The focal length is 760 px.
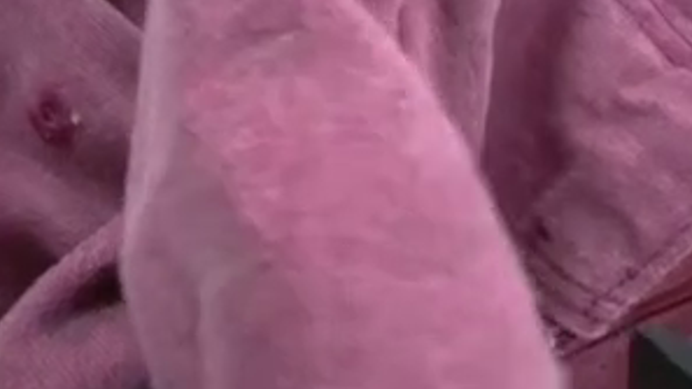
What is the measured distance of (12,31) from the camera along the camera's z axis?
0.139 m

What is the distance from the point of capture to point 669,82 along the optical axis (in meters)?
0.141

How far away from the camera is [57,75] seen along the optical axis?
135 mm

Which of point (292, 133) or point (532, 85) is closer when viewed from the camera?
point (292, 133)

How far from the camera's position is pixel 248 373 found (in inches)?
2.52

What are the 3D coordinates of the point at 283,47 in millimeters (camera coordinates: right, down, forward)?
(-6, -15, 77)

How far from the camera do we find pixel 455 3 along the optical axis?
0.133 m

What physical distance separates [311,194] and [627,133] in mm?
91

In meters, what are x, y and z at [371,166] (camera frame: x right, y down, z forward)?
(0.003, -0.003, 0.072)

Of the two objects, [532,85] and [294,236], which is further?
[532,85]

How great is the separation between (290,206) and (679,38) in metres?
0.106

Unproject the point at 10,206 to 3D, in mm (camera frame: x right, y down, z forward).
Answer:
(-57, 2, 131)

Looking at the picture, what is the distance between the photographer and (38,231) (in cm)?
13.0

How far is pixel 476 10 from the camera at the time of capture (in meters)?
0.133

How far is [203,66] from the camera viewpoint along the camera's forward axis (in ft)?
0.255

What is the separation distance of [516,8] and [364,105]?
0.089 metres

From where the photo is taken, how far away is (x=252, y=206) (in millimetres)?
70

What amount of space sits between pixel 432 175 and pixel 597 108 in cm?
8.3

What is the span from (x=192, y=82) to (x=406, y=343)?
3.4 cm
